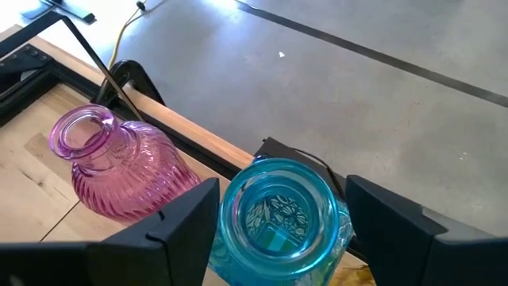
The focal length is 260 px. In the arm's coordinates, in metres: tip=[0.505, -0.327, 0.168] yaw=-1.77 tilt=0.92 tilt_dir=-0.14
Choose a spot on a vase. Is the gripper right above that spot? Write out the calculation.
Vase: at (279, 210)
Where the gripper would land: (284, 190)
Gap right in the image ≈ -0.002 m
Gap up in the image ≈ -0.006 m
Image right, in the arm's axes = (cos(yaw), sin(yaw)) = (cos(-1.77), sin(-1.77)) = (-0.198, -0.980)
Image up, in the arm's axes = (-sin(yaw), cos(yaw)) = (0.980, -0.198)
Move = gap right × image right + gap up × image up = -0.002 × (-0.198, -0.980) + (-0.006) × (0.980, -0.198) = (-0.005, 0.003) m
New position = tip + move = (0.505, -0.327) + (-0.005, 0.003) = (0.500, -0.324) m
Distance to move = √((-0.005)² + 0.003²) = 0.006 m
Lined up (within 0.02 m)? 0.006 < 0.02, so yes
